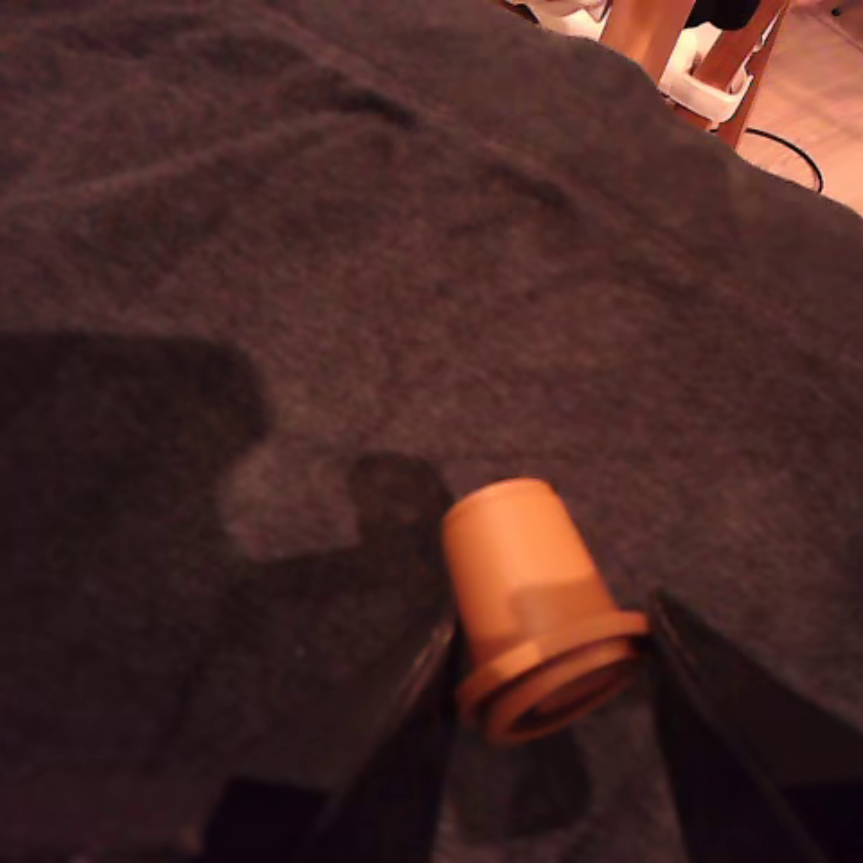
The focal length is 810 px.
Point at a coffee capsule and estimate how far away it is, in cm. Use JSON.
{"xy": [527, 612], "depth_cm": 11.5}
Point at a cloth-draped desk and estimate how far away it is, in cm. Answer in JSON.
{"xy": [800, 434], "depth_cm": 21.7}
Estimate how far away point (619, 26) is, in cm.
41.3
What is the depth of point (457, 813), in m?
0.163
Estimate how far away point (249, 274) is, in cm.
21.4
